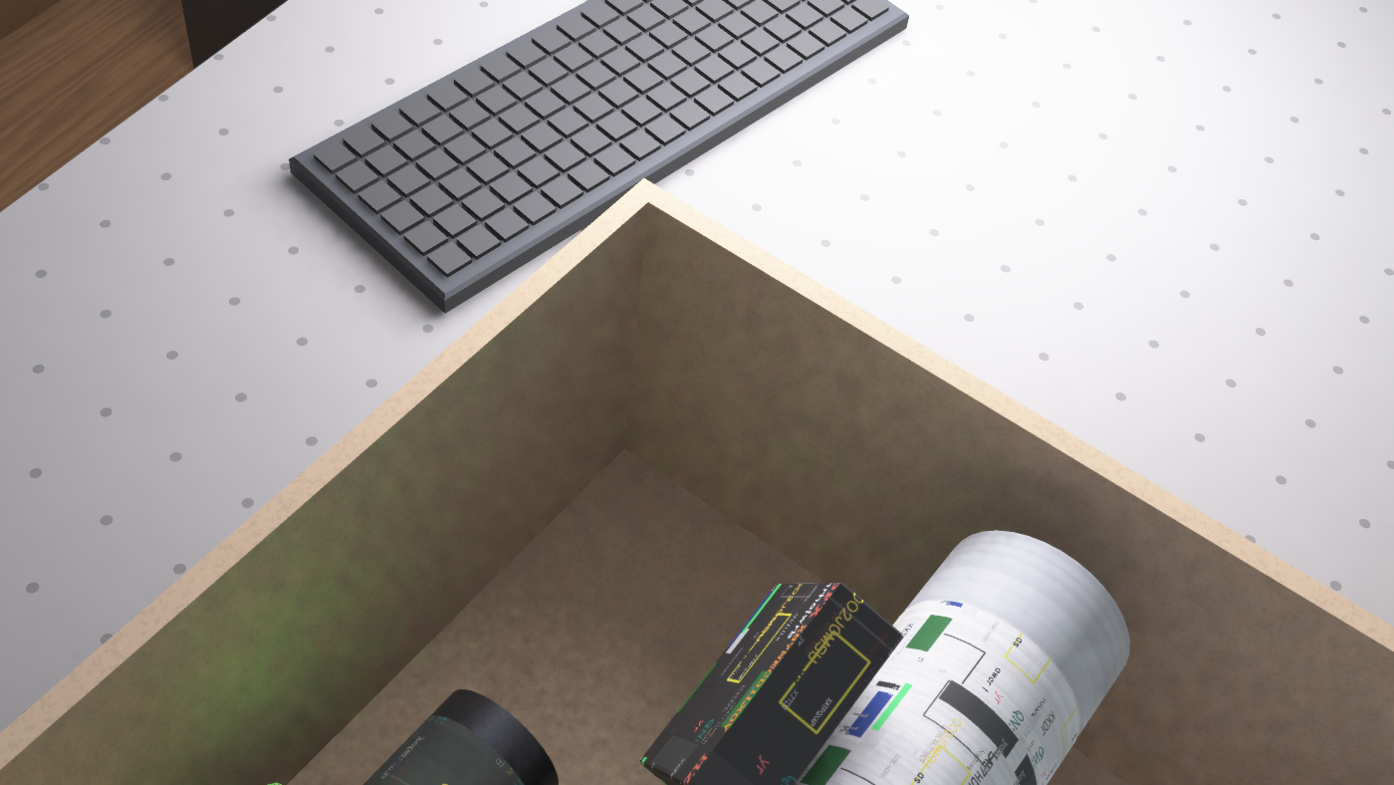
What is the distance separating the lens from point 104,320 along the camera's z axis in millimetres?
824

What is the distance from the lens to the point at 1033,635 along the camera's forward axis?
57.9 cm

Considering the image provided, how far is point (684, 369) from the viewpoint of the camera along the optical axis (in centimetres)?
72.8

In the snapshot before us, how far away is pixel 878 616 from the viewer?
0.539 metres

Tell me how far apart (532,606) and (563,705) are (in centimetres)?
5.1

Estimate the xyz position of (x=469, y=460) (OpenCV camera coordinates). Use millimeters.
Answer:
(-90, 27, 660)

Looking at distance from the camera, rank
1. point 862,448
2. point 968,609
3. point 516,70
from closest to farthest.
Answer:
point 968,609 → point 862,448 → point 516,70

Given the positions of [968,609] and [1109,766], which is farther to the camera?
[1109,766]

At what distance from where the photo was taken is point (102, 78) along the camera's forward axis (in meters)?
1.925

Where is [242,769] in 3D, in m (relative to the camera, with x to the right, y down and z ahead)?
(-0.173, 0.144, 0.638)

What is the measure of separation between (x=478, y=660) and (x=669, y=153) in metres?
0.321

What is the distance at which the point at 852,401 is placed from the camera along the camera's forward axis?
2.195 ft

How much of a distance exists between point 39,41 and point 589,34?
122.8 cm

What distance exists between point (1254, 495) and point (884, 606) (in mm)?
209

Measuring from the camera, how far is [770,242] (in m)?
0.899

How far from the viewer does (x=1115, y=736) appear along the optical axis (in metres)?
0.700

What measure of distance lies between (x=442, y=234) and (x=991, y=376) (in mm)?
290

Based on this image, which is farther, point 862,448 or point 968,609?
point 862,448

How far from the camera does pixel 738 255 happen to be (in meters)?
0.657

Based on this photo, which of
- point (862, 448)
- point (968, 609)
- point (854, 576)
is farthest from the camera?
point (854, 576)

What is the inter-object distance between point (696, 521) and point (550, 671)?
104 mm

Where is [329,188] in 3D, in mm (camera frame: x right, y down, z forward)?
(-192, -106, 874)

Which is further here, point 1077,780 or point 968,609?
point 1077,780
